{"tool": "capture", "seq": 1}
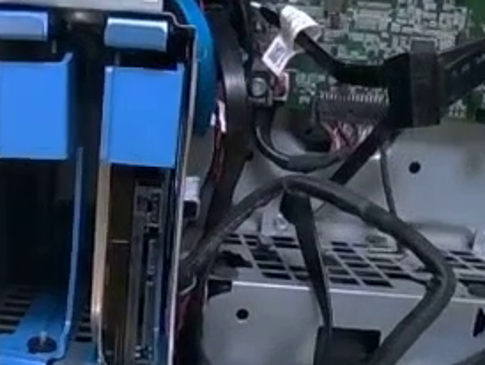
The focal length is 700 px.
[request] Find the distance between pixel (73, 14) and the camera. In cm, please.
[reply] 18.9
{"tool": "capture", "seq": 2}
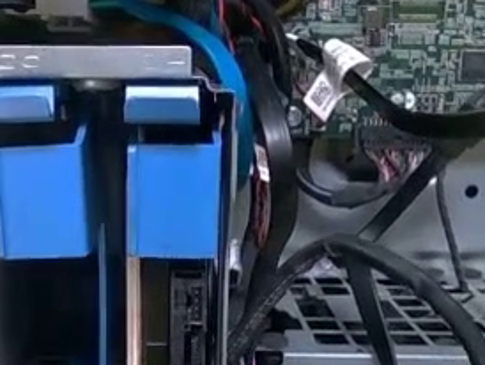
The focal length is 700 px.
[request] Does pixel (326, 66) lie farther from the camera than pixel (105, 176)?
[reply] yes
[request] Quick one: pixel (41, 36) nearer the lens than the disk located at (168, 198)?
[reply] no
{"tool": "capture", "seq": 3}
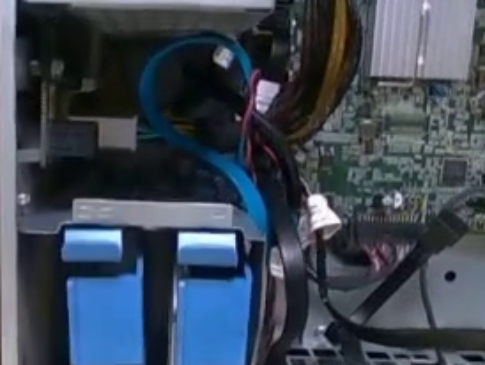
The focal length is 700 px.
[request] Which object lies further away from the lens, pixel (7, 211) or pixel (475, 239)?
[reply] pixel (475, 239)
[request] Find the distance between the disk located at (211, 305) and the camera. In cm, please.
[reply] 19.5
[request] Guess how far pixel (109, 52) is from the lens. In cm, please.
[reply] 25.0
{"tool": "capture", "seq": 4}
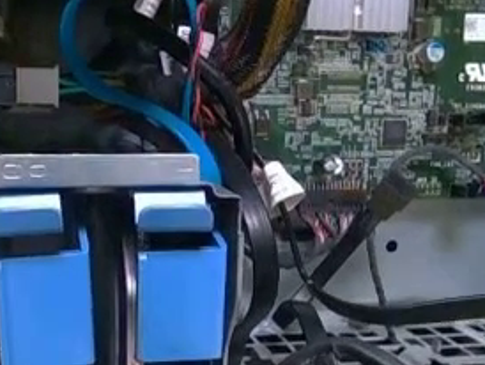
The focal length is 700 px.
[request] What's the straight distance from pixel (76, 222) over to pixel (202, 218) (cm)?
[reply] 2.9
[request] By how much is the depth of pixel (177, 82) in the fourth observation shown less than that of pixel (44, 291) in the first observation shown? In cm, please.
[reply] 7.4
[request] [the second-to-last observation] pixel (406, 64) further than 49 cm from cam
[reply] no
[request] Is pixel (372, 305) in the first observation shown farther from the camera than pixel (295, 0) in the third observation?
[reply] no
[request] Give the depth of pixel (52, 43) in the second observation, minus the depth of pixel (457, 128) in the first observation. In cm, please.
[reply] -15.2
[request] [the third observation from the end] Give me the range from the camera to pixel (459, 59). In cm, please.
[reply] 29.7
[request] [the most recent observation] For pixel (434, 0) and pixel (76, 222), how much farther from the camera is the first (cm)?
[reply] 15.8
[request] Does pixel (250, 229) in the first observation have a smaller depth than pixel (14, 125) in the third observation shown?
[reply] no
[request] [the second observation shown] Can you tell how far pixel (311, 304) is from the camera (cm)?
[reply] 27.3
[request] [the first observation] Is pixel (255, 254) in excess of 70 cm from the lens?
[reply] no
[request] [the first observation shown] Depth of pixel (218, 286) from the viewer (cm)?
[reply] 26.0
